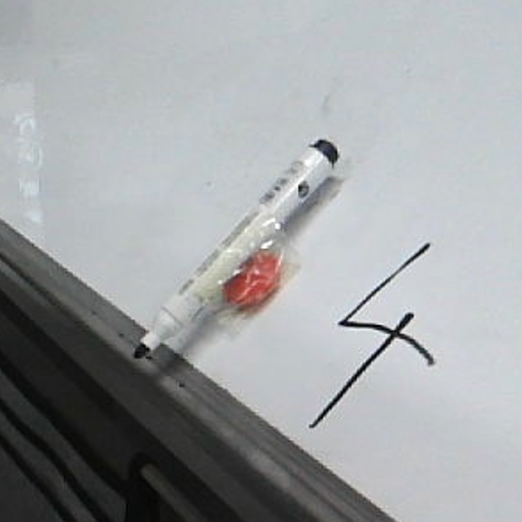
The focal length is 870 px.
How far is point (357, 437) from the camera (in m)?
0.323
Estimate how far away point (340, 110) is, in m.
0.427
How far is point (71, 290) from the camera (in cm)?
50.0
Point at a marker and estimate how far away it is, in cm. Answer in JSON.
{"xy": [313, 169], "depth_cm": 38.8}
